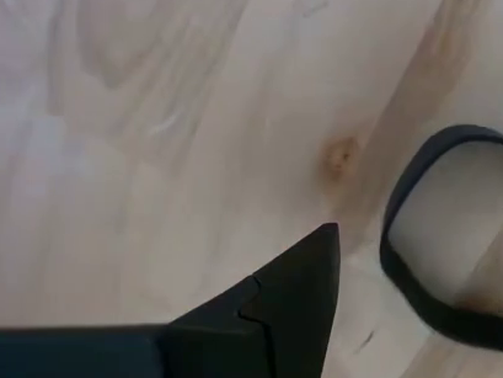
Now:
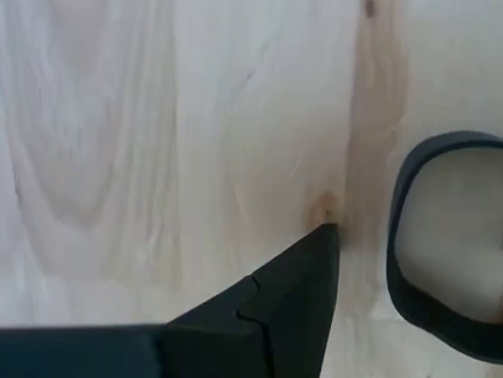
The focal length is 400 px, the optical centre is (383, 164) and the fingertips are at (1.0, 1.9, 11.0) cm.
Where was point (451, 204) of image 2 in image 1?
[455, 189]
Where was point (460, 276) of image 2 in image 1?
[435, 254]
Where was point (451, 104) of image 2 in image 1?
[493, 102]
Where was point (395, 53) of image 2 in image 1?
[466, 34]
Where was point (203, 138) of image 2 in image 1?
[257, 48]
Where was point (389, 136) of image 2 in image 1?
[429, 106]
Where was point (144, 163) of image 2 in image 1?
[191, 46]
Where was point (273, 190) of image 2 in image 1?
[303, 119]
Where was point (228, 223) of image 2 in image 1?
[249, 132]
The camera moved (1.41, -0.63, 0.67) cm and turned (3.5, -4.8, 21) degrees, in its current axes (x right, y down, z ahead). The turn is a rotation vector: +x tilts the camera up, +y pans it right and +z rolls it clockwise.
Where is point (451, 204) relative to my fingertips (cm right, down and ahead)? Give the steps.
Match in image 1: (455, 189)
Lens distortion: small
Corrected for the turn = (455, 189) rotated by (-3.5, 4.8, -21) degrees = (499, 179)
Parallax in x = 499 - 451 = 48 px
Pixels from centre = 499 - 383 = 116 px
Depth = (focal length × move right - pixels from centre × move ahead) / parallax = (400 × 1.41 - 116 × 0.67) / 48 = (564 - 77.72) / 48 = 486.28 / 48 = 10.1 cm
Right of the camera = (x - centre x) × depth / focal length = (451 - 383) × 10.1 / 400 = 1.7 cm
Down from the camera = (y - centre y) × depth / focal length = (204 - 164) × 10.1 / 400 = 1.0 cm
Offset = (right, down, depth) - fingertips = (1.7, 1.0, 10.1) - (1.0, 1.9, 11.0) = (0.7, -0.9, -0.9) cm
Between the fingers? maybe
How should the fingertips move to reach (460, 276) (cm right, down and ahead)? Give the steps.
Match in image 1: (435, 254)
Lens distortion: small
Corrected for the turn = (435, 254) rotated by (-3.5, 4.8, -21) degrees = (504, 250)
Parallax in x = 504 - 460 = 44 px
Pixels from centre = 504 - 383 = 121 px
Depth = (focal length × move right - pixels from centre × move ahead) / parallax = (400 × 1.41 - 121 × 0.67) / 44 = (564 - 81.07) / 44 = 482.93 / 44 = 11.0 cm
Right of the camera = (x - centre x) × depth / focal length = (460 - 383) × 11.0 / 400 = 2.1 cm
Down from the camera = (y - centre y) × depth / focal length = (276 - 164) × 11.0 / 400 = 3.1 cm
Offset = (right, down, depth) - fingertips = (2.1, 3.1, 11.0) - (1.0, 1.9, 11.0) = (1.1, 1.2, 0.0) cm
Between the fingers? maybe
